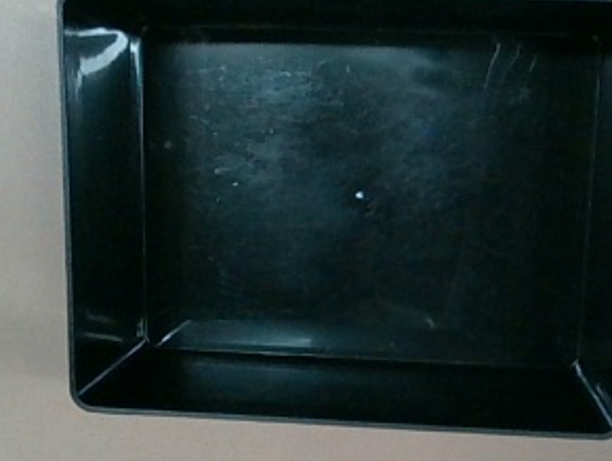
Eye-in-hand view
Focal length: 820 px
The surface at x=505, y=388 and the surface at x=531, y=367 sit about 4.3 centimetres from each other.
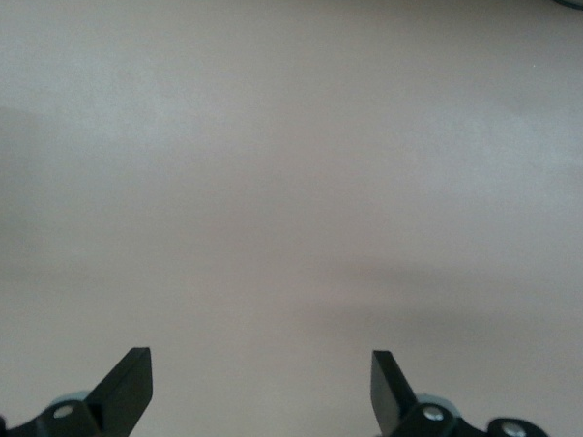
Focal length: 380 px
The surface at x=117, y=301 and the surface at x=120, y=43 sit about 37.6 centimetres from each other.
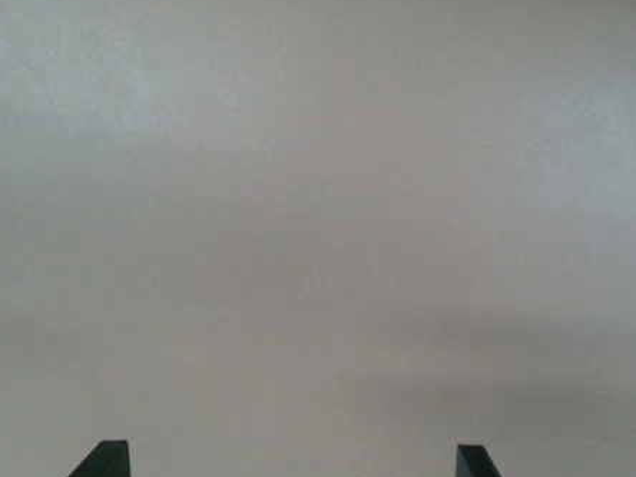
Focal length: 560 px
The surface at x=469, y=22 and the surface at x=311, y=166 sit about 20.7 centimetres from each other.
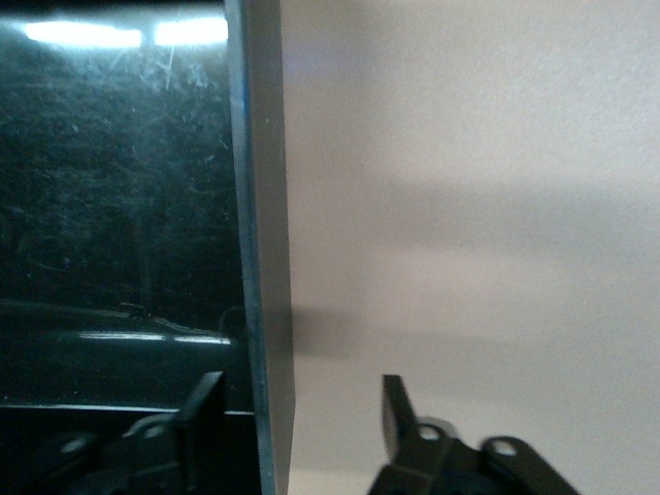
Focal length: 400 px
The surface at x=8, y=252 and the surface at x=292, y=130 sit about 16.0 centimetres from each other.
